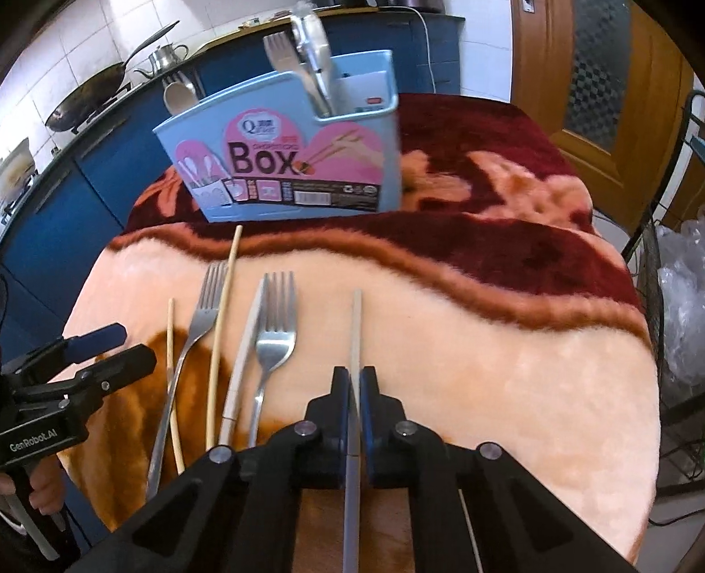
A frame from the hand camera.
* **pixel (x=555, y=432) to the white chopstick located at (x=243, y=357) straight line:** 167 millimeters
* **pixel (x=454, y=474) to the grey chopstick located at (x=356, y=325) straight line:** 96 millimeters
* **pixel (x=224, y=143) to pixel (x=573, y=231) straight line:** 263 millimeters
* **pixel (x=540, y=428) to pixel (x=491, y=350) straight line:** 48 millimeters
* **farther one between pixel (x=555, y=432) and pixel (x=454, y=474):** Pixel (x=555, y=432)
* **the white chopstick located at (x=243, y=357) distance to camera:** 139 millimeters
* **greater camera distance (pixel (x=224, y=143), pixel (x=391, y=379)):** Pixel (x=224, y=143)
